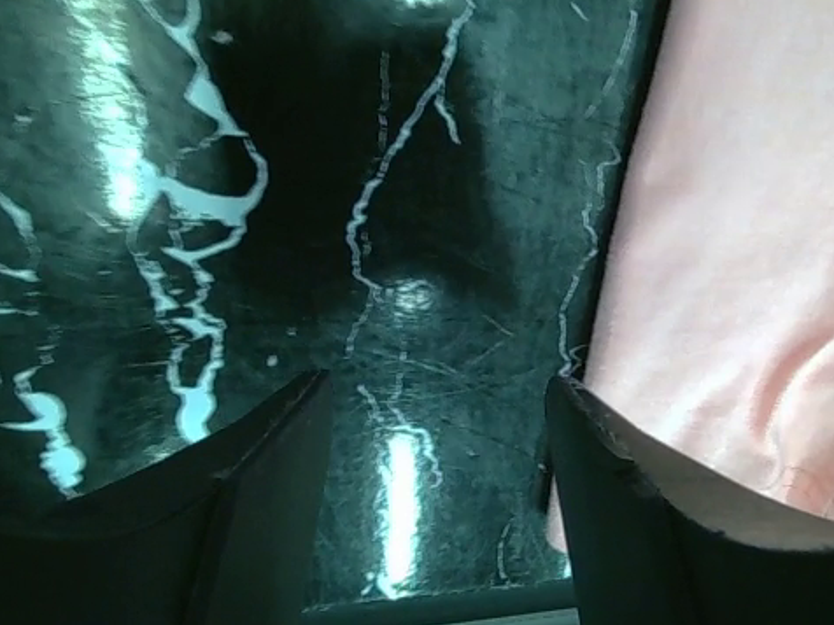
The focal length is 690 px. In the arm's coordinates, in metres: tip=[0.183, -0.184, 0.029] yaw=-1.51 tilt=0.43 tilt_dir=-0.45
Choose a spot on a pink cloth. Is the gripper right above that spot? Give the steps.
Pink cloth: at (801, 330)
Going straight down, the gripper lands at: (420, 346)
Offset right in the picture: about 0.102 m
Offset up in the picture: about -0.001 m
Picture right, in the arm's axes = (cos(yaw), sin(yaw)) = (cos(-1.51), sin(-1.51)) = (0.061, -0.998)
Picture up, in the arm's axes = (-sin(yaw), cos(yaw)) = (0.998, 0.061)
Move = offset right * picture right + offset up * picture up = 0.102 * (0.061, -0.998) + (-0.001) * (0.998, 0.061) = (0.005, -0.102) m
New position = tip + move = (0.183, -0.184) + (0.005, -0.102) = (0.188, -0.286) m
Length of the move = sqrt(0.005^2 + (-0.102)^2) = 0.102 m
Lined up (within 0.02 m)? 0.102 >= 0.02, so no
